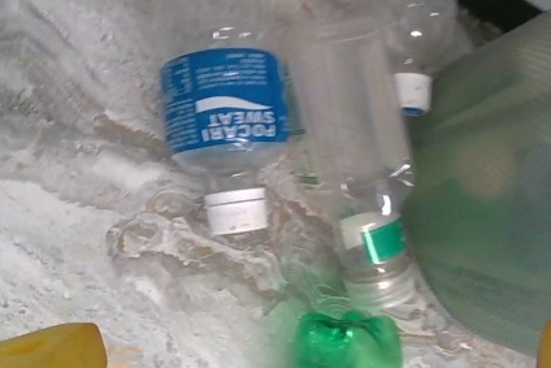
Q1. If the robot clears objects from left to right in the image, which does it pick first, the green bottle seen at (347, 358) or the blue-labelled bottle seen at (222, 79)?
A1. the blue-labelled bottle

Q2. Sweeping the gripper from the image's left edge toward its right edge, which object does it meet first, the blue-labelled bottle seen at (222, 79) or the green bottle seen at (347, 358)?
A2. the blue-labelled bottle

